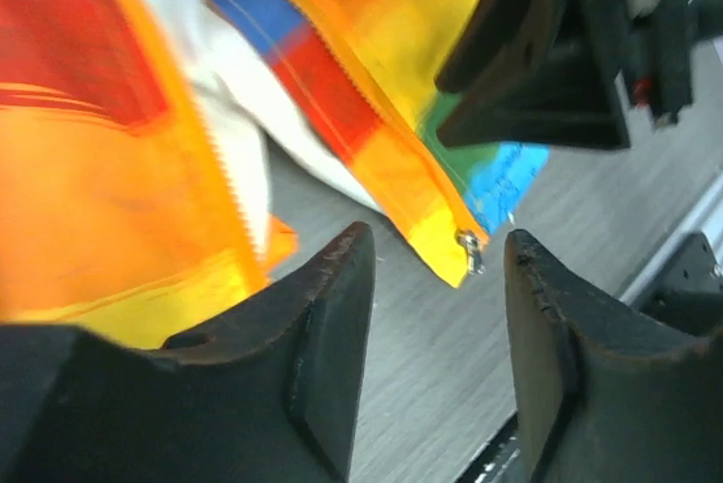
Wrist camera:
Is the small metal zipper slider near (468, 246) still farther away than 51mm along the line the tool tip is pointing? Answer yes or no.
yes

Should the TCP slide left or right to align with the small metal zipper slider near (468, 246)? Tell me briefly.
Right, judging by the image.

